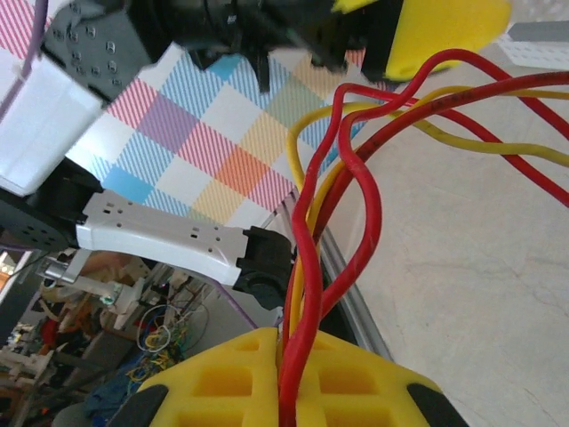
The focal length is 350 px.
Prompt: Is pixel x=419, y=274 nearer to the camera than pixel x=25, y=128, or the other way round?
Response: pixel x=25, y=128

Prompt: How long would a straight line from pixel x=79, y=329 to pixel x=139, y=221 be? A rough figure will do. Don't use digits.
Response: three thousand nine hundred eighteen millimetres

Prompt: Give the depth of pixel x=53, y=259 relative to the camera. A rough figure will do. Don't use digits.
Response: eight hundred sixteen millimetres

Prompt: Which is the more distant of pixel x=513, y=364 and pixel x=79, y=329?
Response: pixel x=79, y=329

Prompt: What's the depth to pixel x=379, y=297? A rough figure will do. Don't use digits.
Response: four hundred thirty-four millimetres

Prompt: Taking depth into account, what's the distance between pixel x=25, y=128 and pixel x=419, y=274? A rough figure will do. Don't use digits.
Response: four hundred seventeen millimetres

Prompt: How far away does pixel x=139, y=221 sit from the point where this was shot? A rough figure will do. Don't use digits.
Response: four hundred thirteen millimetres

